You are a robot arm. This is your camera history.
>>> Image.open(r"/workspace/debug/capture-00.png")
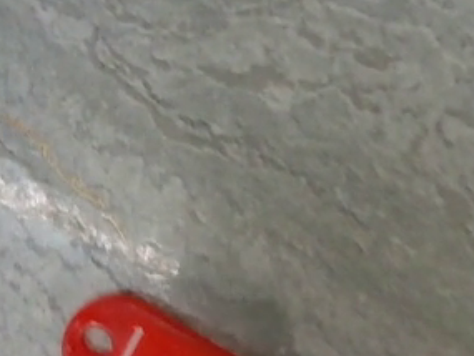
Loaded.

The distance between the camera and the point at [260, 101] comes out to 10.7 centimeters.
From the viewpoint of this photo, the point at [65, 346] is 12.0 centimeters away.
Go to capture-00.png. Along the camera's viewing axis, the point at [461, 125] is 10.2 centimeters out.
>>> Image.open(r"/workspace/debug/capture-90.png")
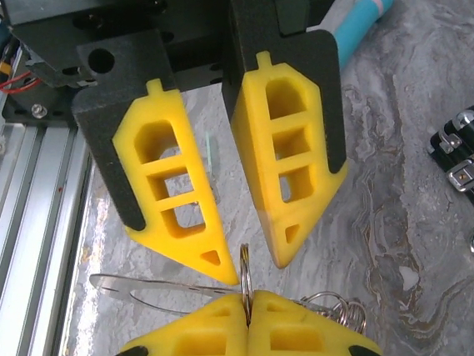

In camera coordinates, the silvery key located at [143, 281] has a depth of 26.8 centimeters.
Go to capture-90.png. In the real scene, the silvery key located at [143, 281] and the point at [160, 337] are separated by 21.7 centimeters, point to point.
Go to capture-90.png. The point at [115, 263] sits 27.4 centimeters from the camera.
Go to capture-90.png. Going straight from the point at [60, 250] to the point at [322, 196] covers 25.5 centimeters.
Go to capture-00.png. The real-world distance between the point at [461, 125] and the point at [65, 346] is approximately 8.0 centimeters.
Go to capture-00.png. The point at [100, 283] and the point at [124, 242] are 0.9 centimeters apart.
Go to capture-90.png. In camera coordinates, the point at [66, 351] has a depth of 24.2 centimeters.
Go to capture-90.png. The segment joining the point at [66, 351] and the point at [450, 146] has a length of 38.5 centimeters.
